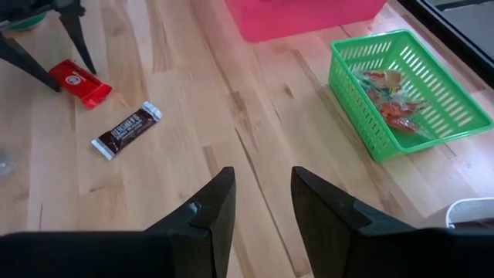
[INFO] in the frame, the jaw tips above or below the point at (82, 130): Below.
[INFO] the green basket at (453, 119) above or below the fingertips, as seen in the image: Above.
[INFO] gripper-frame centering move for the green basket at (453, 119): 0.220 m right, 0.023 m down.
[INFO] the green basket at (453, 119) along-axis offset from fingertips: 0.171 m.
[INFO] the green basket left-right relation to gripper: Right.
